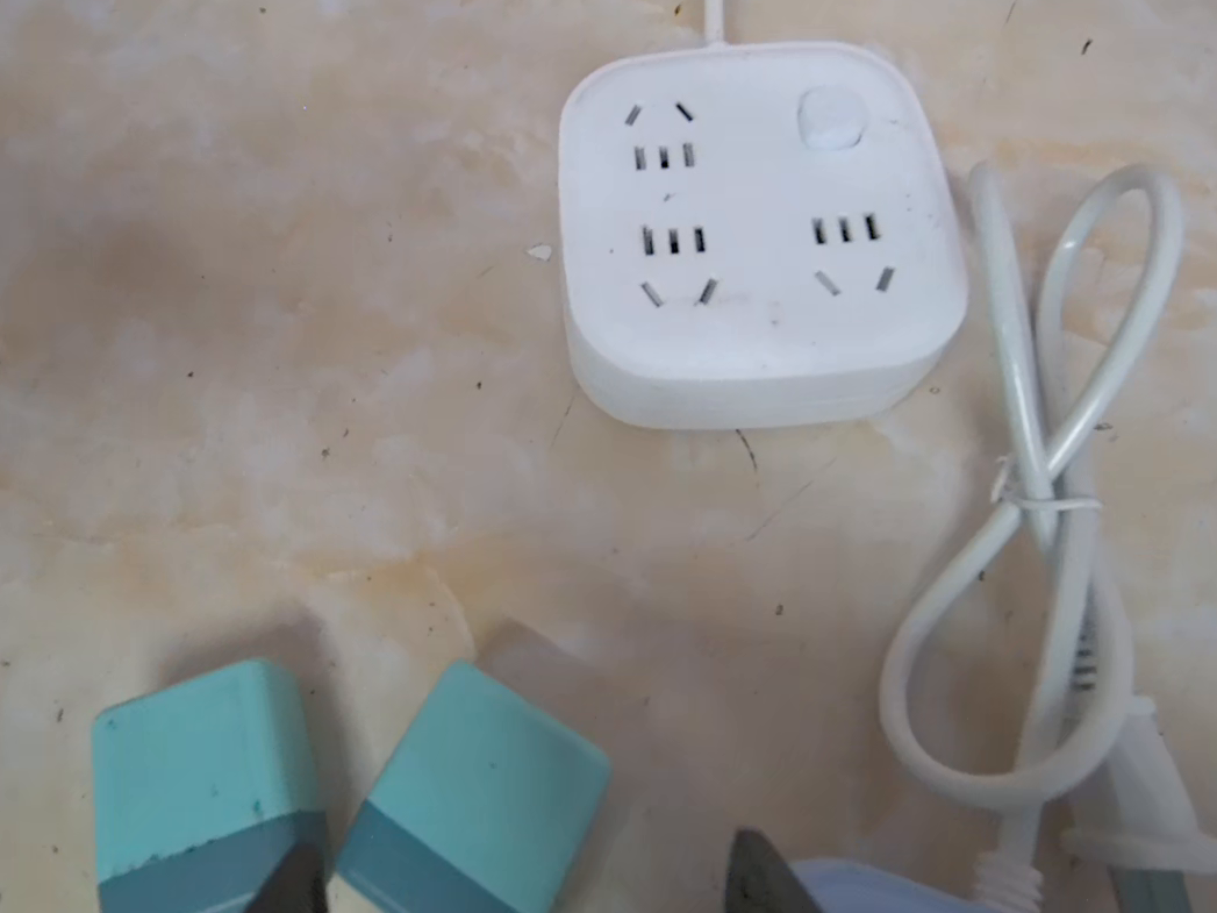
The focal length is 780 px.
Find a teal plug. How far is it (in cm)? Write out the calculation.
Pixel: (203, 764)
Edges: (96, 830), (321, 797)
Span in the image = √((321 - 96)² + (830 - 797)²) = 227 px
Real span ≈ 4.5 cm
Distance from the camera = focal length × real span / span in the image = 780 × 4.5 / 227 = 15.5 cm
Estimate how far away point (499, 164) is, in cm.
24.7
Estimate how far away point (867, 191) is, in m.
0.197
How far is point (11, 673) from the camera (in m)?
0.198
